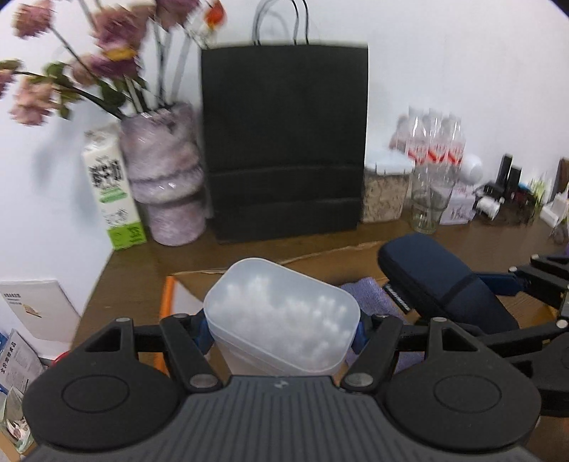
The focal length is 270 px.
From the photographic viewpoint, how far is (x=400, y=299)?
0.18 m

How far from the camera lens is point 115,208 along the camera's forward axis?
0.41 metres

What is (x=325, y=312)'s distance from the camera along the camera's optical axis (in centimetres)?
11.0

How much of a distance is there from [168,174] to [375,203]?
0.37 meters

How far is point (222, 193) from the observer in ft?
1.38

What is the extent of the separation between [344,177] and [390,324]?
370 millimetres

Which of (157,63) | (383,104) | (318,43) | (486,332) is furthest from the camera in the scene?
(383,104)

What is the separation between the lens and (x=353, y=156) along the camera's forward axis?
411 millimetres

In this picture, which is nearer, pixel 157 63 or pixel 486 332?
pixel 486 332

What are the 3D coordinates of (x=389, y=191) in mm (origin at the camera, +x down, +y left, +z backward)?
(-87, -202, -468)

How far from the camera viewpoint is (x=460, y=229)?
0.48 metres

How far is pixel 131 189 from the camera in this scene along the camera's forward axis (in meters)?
0.41

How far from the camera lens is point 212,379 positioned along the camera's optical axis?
0.06 meters

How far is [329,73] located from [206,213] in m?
0.33

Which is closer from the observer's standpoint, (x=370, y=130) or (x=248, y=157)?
(x=248, y=157)

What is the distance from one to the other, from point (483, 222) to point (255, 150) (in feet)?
1.78

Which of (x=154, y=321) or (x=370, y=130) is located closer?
(x=154, y=321)

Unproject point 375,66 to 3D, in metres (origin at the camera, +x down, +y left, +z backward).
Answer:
(-0.342, -0.185, -0.428)

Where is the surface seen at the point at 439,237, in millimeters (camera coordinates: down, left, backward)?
(0, -309, -459)

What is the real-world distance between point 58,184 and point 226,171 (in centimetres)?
44.5

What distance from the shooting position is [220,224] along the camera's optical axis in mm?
445

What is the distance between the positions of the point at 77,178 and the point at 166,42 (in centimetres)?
39.0

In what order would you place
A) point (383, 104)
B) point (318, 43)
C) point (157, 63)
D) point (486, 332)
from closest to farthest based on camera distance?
point (486, 332), point (318, 43), point (157, 63), point (383, 104)
